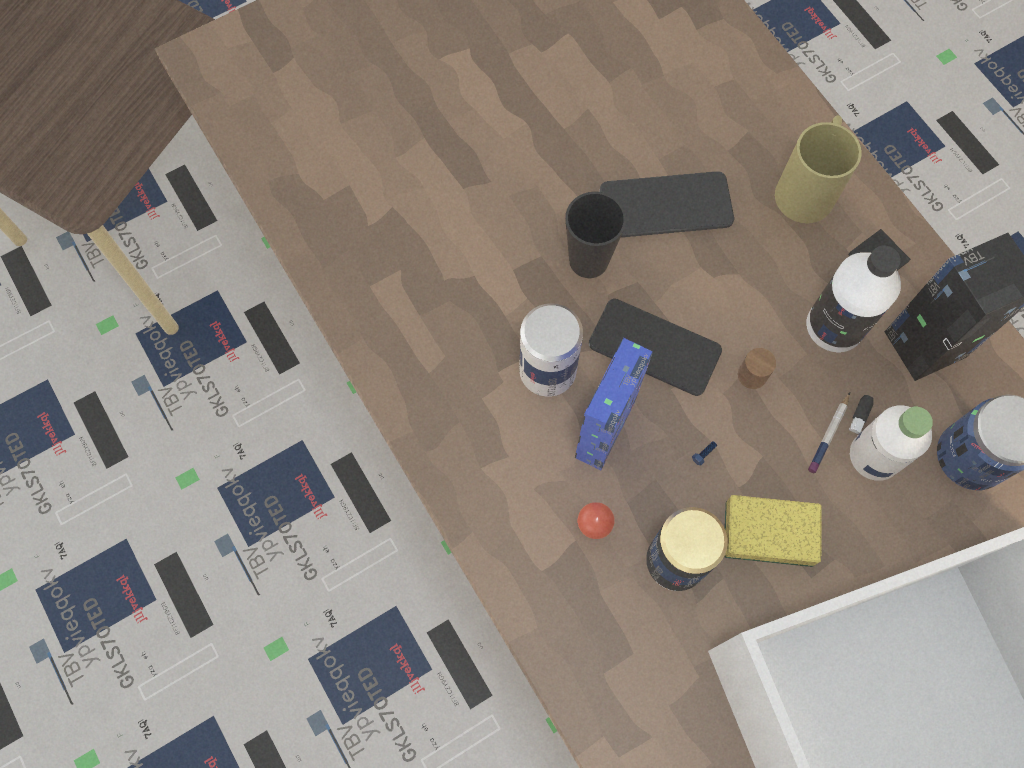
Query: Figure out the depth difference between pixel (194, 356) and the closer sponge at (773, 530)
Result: Estimated 0.94 m.
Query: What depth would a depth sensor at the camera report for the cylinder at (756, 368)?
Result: About 1.19 m from the camera.
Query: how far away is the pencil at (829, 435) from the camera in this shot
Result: Somewhere near 1.20 m.
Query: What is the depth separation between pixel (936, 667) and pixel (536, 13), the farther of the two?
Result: Around 0.28 m deeper.
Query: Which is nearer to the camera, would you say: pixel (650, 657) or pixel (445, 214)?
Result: Pixel (650, 657) is the nearer one.
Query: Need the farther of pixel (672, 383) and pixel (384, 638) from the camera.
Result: Pixel (384, 638) is the farther one.
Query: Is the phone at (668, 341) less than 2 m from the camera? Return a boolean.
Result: true
